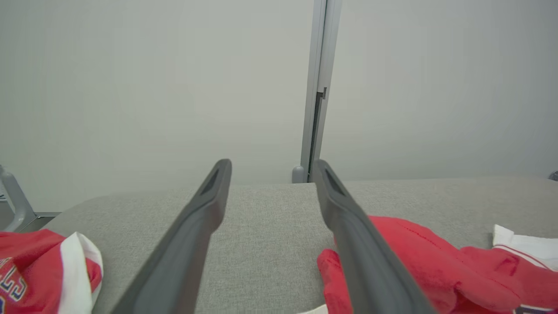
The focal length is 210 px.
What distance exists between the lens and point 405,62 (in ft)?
1.967

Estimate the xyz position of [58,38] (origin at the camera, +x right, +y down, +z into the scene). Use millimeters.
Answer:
(-557, -288, 509)

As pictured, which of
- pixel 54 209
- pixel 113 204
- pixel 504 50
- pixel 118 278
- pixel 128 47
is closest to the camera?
pixel 118 278

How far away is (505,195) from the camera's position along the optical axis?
386 millimetres

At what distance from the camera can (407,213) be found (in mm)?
329

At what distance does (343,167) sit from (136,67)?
0.694 metres

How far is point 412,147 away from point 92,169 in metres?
1.070

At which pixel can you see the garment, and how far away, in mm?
[436, 261], 162 mm

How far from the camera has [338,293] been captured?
7.27 inches

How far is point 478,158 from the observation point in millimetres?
762

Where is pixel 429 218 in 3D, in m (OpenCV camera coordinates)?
(0.233, 0.103, 0.320)

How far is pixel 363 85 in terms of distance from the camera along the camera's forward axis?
0.622 meters

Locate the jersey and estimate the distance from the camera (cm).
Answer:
(43, 270), 18.9 cm

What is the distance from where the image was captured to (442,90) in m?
0.642

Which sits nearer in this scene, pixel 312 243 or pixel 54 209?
pixel 312 243

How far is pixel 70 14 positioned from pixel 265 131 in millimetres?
573

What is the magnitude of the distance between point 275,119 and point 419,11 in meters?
0.479

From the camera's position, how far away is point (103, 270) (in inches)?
9.44

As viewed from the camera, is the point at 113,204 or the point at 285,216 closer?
the point at 285,216
